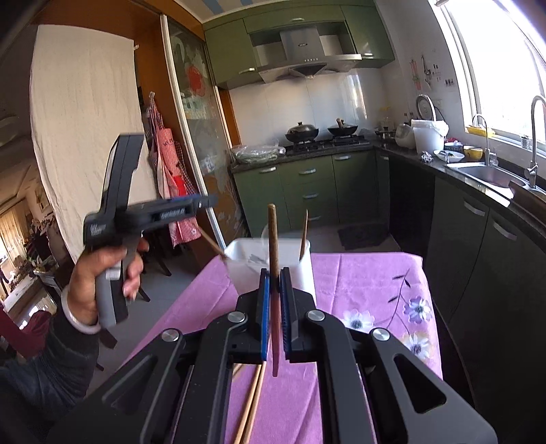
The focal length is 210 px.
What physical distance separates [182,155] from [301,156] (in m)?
0.956

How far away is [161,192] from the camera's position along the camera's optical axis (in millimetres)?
1236

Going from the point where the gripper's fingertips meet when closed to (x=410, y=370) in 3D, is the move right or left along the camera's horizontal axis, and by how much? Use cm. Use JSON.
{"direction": "right", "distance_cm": 4.9}

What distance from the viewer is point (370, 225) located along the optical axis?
187.1 cm

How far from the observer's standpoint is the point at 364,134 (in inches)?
76.15

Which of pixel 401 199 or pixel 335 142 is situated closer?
pixel 401 199

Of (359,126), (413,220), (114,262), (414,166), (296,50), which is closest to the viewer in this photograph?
(114,262)

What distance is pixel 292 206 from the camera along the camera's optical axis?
191.3 cm

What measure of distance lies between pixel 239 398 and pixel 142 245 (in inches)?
10.60

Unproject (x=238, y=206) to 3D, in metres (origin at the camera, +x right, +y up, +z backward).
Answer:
(-0.305, 0.172, -1.931)

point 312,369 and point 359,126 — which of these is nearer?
point 312,369

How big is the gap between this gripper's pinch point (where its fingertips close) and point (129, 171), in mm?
171

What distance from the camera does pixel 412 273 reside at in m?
0.385

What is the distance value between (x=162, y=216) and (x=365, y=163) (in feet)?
5.877

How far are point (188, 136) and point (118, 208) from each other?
1.171m

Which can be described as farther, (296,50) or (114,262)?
(296,50)

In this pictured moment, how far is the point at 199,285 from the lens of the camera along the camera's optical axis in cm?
53.8

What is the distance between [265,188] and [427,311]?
1.676m

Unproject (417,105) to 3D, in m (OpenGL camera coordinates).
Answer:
(1.147, 0.939, -1.143)

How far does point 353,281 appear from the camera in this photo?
42.5cm

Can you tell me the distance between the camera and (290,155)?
1734mm

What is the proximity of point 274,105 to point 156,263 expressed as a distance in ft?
7.288

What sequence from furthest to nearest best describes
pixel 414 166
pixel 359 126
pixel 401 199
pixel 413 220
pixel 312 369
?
1. pixel 359 126
2. pixel 401 199
3. pixel 413 220
4. pixel 414 166
5. pixel 312 369

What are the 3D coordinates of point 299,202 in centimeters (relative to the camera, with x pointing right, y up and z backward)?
(25.1, 20.8, -188.4)

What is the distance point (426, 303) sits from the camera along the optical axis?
0.988 feet

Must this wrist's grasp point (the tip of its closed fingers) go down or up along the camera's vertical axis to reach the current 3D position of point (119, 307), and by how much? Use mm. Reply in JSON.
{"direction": "down", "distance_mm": 59}

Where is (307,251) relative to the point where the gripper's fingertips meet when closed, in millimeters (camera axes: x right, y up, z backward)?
(52, -2, -176)
